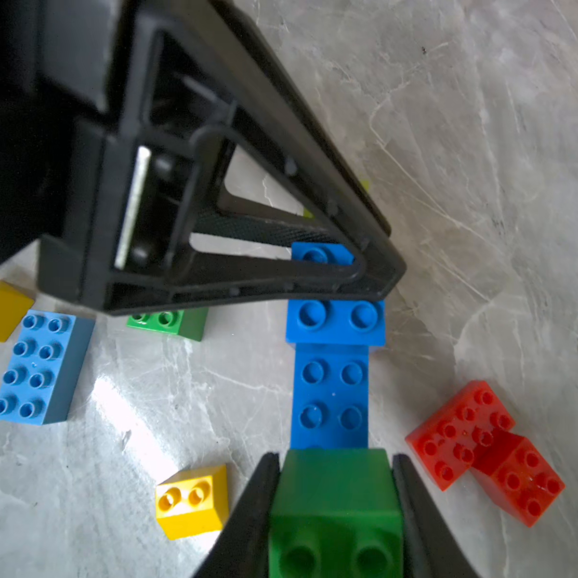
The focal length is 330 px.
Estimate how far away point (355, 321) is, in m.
0.108
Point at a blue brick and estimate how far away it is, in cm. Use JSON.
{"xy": [50, 350], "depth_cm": 20.6}
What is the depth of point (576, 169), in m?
0.283
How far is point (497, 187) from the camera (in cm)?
27.4
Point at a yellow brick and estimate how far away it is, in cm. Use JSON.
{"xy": [191, 496], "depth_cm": 18.1}
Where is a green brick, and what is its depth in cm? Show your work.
Pixel: (335, 512)
Endpoints: (270, 513), (401, 513)
Apparent span = 401 - 270 = 131 px
Real span ≈ 3.0 cm
Distance = focal length · real span / apparent span = 330 · 3.0 / 131 = 7.6 cm
